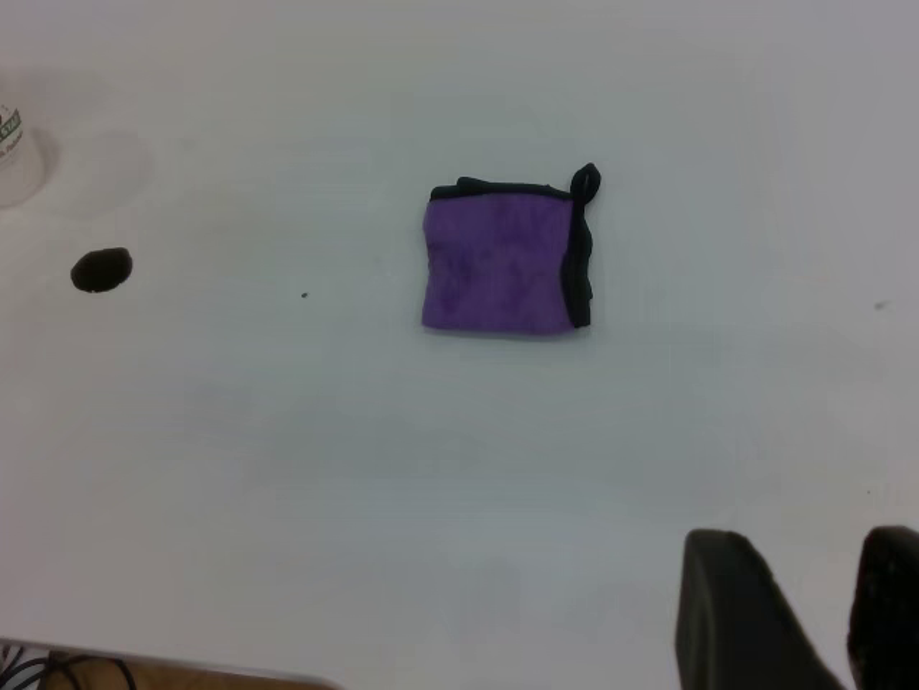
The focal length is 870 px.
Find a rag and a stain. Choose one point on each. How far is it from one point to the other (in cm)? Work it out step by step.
Rag: at (503, 259), depth ≈ 58.3 cm
Stain: at (101, 270), depth ≈ 62.3 cm
Difference across the image ≈ 28.3 cm
Depth difference = 62.3 - 58.3 = 4.0 cm
Distance = √(difference across the image² + depth difference²) = √(28.3² + 4.0²) = 28.6 cm
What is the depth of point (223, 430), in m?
0.546
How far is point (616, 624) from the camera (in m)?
0.462
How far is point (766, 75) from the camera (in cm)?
66.4
